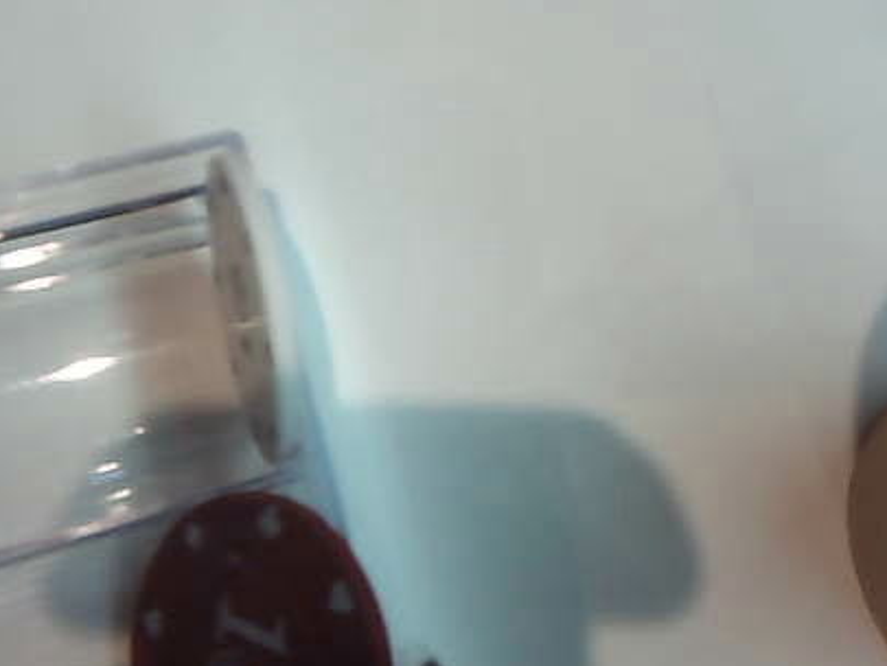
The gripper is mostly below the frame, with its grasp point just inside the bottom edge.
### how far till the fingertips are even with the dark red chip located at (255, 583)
0.006 metres.

